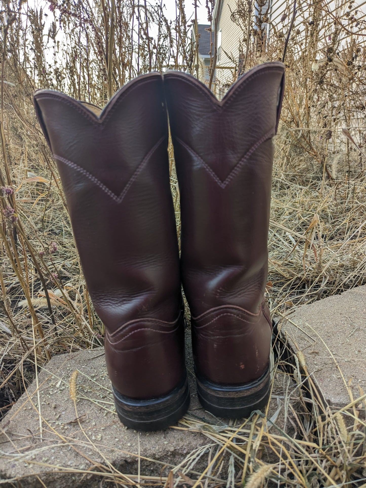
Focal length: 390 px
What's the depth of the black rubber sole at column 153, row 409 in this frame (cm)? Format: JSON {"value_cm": 36.9}
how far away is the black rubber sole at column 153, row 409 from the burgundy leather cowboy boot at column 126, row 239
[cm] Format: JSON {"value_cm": 16.4}
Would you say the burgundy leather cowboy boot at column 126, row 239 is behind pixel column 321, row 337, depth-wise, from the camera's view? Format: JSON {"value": false}
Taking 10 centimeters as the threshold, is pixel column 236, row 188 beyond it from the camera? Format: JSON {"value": true}
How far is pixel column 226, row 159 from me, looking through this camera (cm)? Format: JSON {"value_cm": 32.6}
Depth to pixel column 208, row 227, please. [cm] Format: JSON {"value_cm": 34.8}
